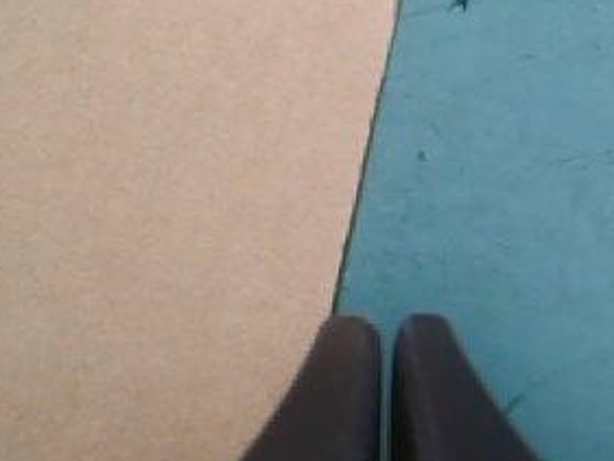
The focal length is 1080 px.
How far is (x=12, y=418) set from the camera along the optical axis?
0.200 meters

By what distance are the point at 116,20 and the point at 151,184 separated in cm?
3.3

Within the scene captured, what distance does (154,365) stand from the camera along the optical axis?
0.200m

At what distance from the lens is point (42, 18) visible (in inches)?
8.23

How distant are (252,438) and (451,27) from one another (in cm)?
8.4

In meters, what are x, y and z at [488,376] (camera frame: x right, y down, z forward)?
(0.033, 0.026, 0.196)

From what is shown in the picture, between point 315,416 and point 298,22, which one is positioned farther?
point 298,22

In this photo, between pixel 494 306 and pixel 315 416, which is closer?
pixel 315 416

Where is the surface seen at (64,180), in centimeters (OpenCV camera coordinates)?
(-4.5, -1.0, 20.5)

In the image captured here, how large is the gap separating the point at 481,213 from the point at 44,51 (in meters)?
0.089

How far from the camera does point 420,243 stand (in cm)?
20.0

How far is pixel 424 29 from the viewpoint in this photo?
204 millimetres

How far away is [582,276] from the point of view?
0.647ft

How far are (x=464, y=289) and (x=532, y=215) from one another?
1.9 centimetres

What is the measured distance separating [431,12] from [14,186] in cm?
8.5

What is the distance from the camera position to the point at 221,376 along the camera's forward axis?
7.82 inches

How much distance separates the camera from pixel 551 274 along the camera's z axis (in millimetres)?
198

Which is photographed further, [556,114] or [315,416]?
[556,114]

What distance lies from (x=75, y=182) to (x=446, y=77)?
7.3 cm

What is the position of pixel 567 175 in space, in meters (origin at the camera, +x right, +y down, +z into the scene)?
(0.049, -0.010, 0.199)

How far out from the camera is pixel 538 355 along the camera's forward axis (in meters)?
0.196
